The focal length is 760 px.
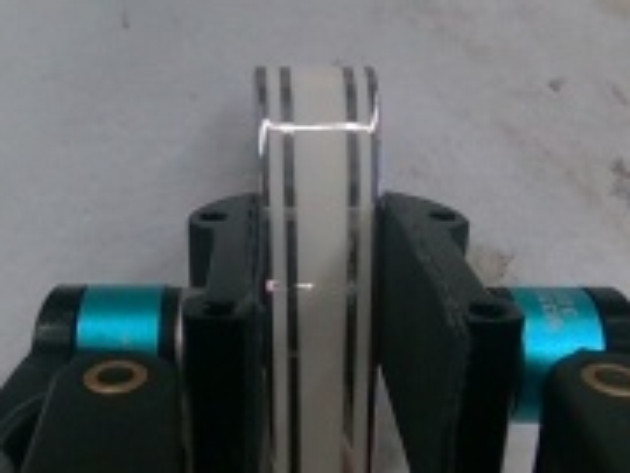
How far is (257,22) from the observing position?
5.17 inches

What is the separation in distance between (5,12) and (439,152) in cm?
7.8

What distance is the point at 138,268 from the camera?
0.394 feet

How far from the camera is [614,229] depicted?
0.127m

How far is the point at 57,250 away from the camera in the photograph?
0.393ft

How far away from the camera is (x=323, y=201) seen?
3.69 inches

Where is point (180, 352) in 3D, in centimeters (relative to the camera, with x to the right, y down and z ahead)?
(-1.4, 1.2, 7.5)

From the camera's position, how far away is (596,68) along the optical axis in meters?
0.133

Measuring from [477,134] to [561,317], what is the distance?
0.054 meters

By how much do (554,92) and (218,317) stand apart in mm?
83

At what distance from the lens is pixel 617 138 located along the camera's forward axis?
131mm

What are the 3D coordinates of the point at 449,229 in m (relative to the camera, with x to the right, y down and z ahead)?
(0.016, -0.001, 0.091)

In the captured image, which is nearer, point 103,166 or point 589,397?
point 589,397

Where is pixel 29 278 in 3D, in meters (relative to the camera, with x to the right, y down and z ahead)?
(-0.046, 0.007, 0.119)

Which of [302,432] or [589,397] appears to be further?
[302,432]

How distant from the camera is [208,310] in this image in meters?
0.074

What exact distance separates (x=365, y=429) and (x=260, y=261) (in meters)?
0.025

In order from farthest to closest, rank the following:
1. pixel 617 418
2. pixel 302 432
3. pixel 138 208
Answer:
1. pixel 138 208
2. pixel 302 432
3. pixel 617 418

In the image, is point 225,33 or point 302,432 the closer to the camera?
point 302,432

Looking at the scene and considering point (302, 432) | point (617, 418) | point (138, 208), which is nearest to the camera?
point (617, 418)

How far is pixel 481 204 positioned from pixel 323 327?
1.72 inches

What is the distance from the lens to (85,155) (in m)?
0.124
